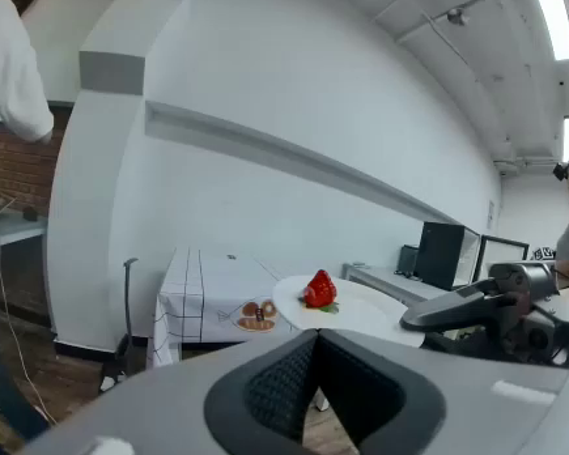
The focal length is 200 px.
Query: Next: the surface at (x=331, y=153) or the surface at (x=450, y=127), which is closer to the camera?
Result: The surface at (x=331, y=153), I think.
Query: Would you say the surface at (x=411, y=170) or the surface at (x=470, y=262) is farther from the camera?
Result: The surface at (x=411, y=170) lies farther out.
Query: I need to know: is the surface at (x=366, y=168) over 300 centimeters from the camera?
Result: No
Query: the surface at (x=301, y=54) further than 160 centimeters from cam
Result: No
